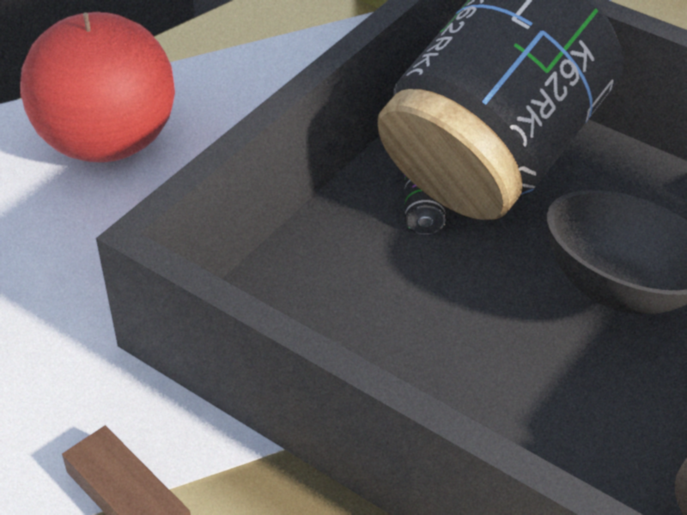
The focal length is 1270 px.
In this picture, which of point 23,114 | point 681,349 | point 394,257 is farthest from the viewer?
point 23,114

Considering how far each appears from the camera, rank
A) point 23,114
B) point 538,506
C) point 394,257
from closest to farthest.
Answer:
point 538,506, point 394,257, point 23,114

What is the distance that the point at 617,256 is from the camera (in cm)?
61.9

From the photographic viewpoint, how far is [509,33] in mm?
603

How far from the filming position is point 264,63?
2.552 feet

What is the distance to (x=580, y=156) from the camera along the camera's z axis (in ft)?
2.337

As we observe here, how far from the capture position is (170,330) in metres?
0.575

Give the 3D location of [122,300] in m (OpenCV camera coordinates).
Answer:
(-0.103, 0.020, 0.587)

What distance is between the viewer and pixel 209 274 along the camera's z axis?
21.67 inches

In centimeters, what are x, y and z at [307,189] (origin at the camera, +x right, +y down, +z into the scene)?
(-1.9, -3.7, 68.2)

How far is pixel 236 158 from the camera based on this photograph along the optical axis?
60.8cm

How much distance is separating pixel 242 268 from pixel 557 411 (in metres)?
0.177

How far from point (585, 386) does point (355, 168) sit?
18.8 cm

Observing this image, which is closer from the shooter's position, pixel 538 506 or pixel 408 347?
pixel 538 506

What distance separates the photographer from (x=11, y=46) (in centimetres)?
190.5

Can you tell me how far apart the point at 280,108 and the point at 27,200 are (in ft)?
0.529

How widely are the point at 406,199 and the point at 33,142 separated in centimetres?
22.2

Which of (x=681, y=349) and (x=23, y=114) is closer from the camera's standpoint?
(x=681, y=349)

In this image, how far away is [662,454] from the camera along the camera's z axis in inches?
22.47

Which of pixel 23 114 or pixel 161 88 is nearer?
pixel 161 88

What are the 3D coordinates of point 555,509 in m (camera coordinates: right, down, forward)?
(0.079, 0.094, 0.472)

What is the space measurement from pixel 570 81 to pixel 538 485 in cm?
21.8

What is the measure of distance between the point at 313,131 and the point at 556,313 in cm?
15.6
